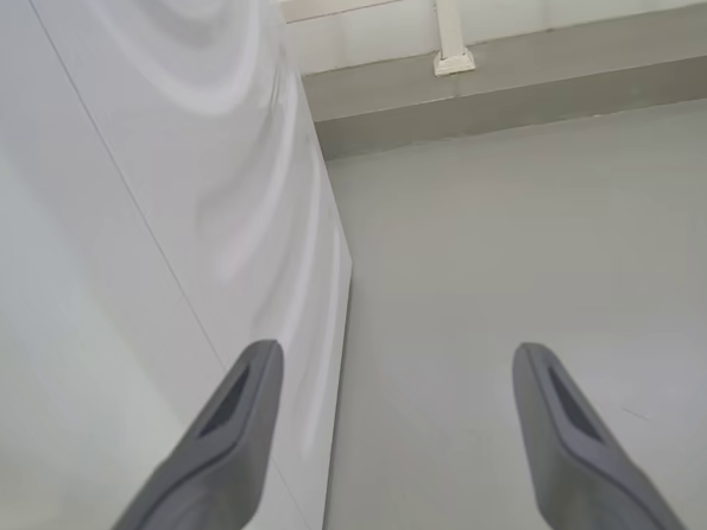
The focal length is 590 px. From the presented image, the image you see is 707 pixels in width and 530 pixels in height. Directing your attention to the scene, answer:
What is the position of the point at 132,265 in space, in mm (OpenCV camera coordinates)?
(-102, 1, 274)

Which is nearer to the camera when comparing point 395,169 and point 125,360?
point 125,360

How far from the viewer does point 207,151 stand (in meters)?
0.377

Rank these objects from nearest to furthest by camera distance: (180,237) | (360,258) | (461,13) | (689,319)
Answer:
(180,237), (689,319), (360,258), (461,13)

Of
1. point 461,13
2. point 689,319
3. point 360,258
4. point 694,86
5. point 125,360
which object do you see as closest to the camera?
point 125,360

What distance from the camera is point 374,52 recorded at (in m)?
1.216

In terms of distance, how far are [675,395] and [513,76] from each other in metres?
0.692

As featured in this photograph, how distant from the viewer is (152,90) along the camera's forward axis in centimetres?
31.8

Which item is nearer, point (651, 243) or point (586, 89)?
point (651, 243)

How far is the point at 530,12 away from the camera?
46.79 inches

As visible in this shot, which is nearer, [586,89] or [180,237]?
[180,237]

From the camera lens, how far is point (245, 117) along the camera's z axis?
458mm

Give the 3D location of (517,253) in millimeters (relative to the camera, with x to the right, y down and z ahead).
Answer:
(213, -15, 757)

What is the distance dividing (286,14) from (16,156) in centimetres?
100.1

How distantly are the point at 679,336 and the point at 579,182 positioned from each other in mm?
332

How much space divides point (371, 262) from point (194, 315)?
1.653ft

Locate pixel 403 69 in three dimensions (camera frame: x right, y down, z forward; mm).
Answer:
(100, -391, 1202)

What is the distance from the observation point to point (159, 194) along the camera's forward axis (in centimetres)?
30.8

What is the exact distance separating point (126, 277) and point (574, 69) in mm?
956

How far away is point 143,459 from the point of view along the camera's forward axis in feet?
1.053

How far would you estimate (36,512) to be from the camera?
1.199 ft

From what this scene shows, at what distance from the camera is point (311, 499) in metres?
0.475

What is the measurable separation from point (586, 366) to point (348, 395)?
252 mm
